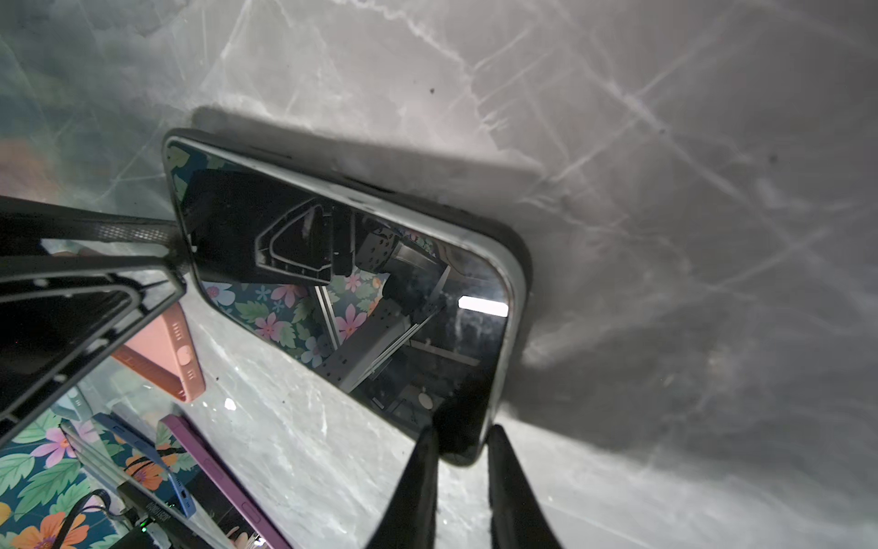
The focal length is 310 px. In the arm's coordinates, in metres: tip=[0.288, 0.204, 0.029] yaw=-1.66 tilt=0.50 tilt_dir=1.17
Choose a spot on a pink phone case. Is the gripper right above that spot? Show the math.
Pink phone case: pixel (157, 353)
Going straight down, the gripper lands at: (454, 440)
Error right in the picture ≈ -0.244 m
Error up in the picture ≈ -0.048 m (measured in the arm's xy plane; from this camera angle, the point appears above the landing spot)
Picture right, in the arm's axes = (cos(yaw), sin(yaw)) = (cos(-1.66), sin(-1.66)) = (-0.089, -0.996)
Picture up, in the arm's axes = (-sin(yaw), cos(yaw)) = (0.996, -0.089)
Move = error right × picture right + error up × picture up = -0.244 × (-0.089, -0.996) + (-0.048) × (0.996, -0.089) = (-0.026, 0.247) m
Target = tip + move = (0.288, 0.204) + (-0.026, 0.247) = (0.262, 0.451) m
Length of the move = √((-0.026)² + 0.247²) = 0.248 m
Lined up (within 0.02 m)? 0.248 ≥ 0.02, so no
